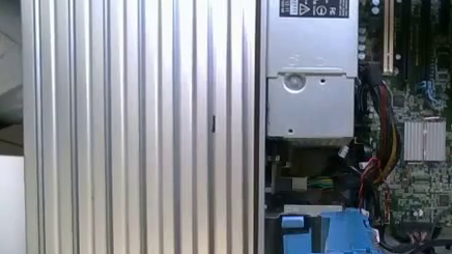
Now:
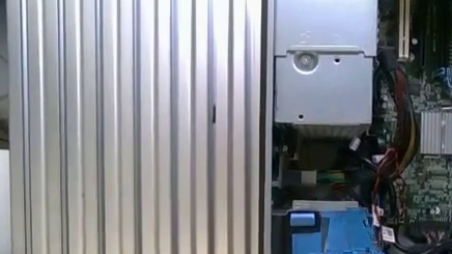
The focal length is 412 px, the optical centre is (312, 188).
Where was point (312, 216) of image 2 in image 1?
[301, 218]
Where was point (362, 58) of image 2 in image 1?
[344, 79]
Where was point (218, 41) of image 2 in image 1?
[217, 56]
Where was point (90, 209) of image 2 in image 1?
[99, 212]
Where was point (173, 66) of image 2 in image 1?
[176, 80]
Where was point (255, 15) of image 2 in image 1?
[251, 31]
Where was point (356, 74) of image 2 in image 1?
[339, 93]
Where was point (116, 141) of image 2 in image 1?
[123, 149]
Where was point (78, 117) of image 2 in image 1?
[87, 127]
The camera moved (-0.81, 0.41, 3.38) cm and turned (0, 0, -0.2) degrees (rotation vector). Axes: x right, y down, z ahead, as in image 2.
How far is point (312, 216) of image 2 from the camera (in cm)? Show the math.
Match in image 1: (301, 218)
Lens distortion: small
With the camera's turn undone = (301, 218) rotated by (0, 0, 0.2) degrees = (301, 218)
Disparity in x = 301 - 312 = -11 px
Pixels from centre = 301 - 312 = -11 px
Depth = (focal length * move right - pixels from centre * move ahead) / disparity = (412 * (-0.81) - (-11) * 3.38) / (-11) = (-333.72 - (-37.18)) / (-11) = -296.54 / (-11) = 27.0 cm
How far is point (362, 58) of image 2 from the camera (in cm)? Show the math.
Match in image 1: (344, 79)
Lens distortion: small
With the camera's turn undone = (344, 79) rotated by (0, 0, 0.2) degrees = (344, 79)
Disparity in y = 79 - 58 = 21 px
Pixels from centre = 79 - 188 = -109 px
Depth = (focal length * move down - pixels from centre * move ahead) / disparity = (412 * 0.41 - (-109) * 3.38) / 21 = (168.92 - (-368.42)) / 21 = 537.34 / 21 = 25.6 cm
